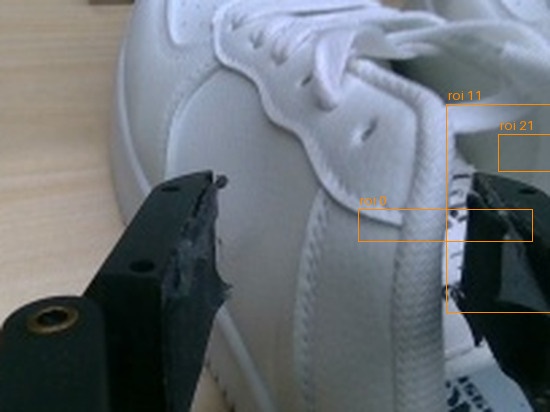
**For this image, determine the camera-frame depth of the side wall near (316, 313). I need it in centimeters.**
10.0

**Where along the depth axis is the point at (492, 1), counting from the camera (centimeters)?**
23.3

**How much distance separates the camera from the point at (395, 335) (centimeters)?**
8.3

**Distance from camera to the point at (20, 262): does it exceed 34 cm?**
no

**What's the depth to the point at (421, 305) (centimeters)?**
8.3

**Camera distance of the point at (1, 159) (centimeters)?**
21.0

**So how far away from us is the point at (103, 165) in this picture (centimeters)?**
21.6

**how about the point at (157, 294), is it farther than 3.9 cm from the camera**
yes

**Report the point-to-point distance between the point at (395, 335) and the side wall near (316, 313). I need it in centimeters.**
1.9

